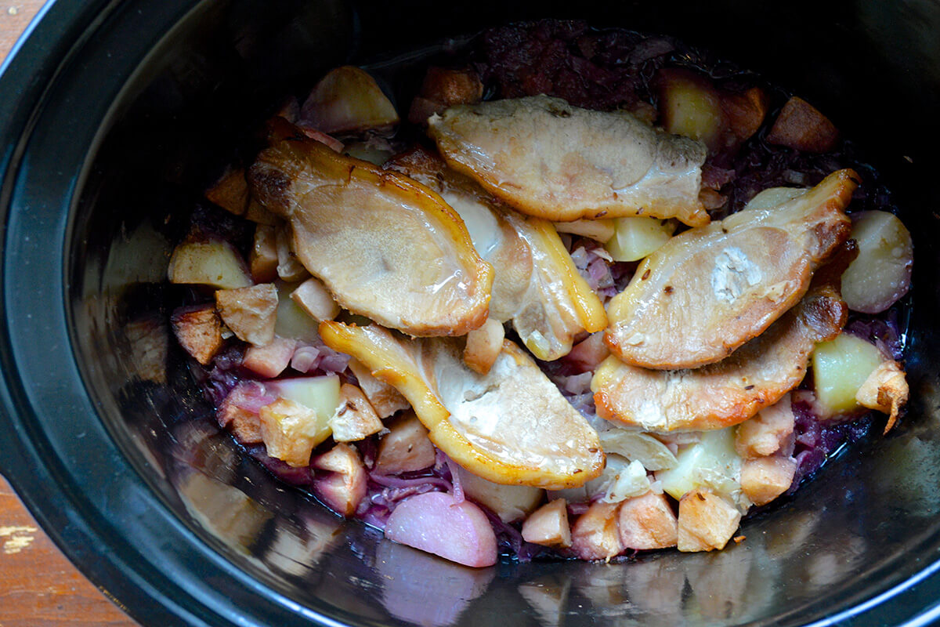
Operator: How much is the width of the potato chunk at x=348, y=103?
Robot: approximately 3.5 cm
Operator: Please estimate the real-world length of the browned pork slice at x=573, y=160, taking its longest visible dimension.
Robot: approximately 10.5 cm
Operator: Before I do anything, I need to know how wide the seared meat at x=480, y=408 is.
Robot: approximately 4.8 cm
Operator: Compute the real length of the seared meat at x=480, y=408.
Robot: approximately 11.6 cm
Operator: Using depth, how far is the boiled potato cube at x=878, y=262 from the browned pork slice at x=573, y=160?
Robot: approximately 12.6 cm
